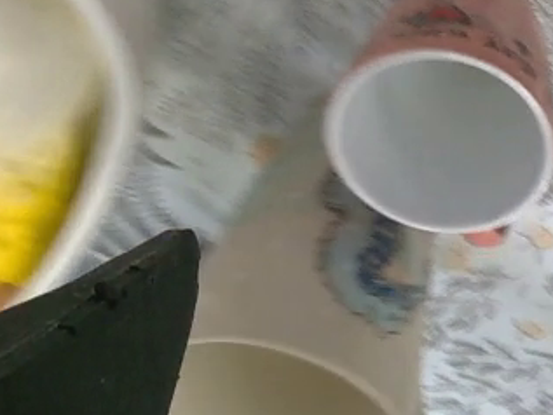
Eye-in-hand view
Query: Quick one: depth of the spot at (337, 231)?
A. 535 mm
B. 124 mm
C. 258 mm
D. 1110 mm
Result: C
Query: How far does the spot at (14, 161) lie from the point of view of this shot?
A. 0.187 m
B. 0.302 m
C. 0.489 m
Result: B
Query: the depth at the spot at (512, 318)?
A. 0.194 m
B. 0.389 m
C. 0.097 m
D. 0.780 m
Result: B
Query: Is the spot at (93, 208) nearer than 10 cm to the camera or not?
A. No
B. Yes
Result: A
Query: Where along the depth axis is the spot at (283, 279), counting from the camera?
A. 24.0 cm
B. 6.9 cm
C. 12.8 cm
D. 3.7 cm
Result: A
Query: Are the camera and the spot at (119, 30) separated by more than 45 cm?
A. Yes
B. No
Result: B
